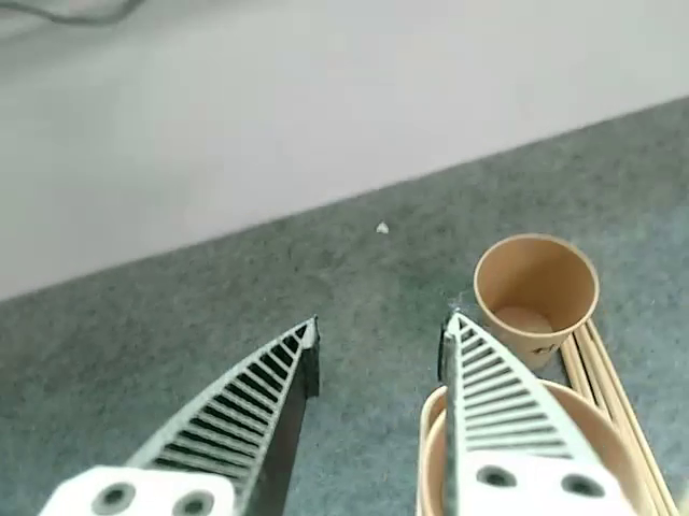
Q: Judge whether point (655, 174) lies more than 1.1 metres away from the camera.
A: no
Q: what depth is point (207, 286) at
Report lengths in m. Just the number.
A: 0.472
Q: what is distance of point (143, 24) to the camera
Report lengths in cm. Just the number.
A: 33.3
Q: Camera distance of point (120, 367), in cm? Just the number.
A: 43.9
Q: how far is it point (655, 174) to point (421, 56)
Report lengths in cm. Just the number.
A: 24.0
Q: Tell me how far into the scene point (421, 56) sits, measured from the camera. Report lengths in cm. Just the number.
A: 40.1
